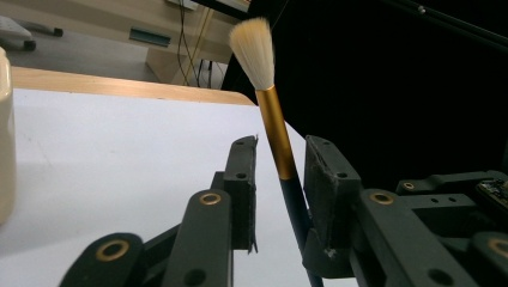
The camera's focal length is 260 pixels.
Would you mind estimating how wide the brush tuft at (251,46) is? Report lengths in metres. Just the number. 0.011
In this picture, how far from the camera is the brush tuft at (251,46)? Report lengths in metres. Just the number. 0.073
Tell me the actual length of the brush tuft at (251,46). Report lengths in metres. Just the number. 0.020
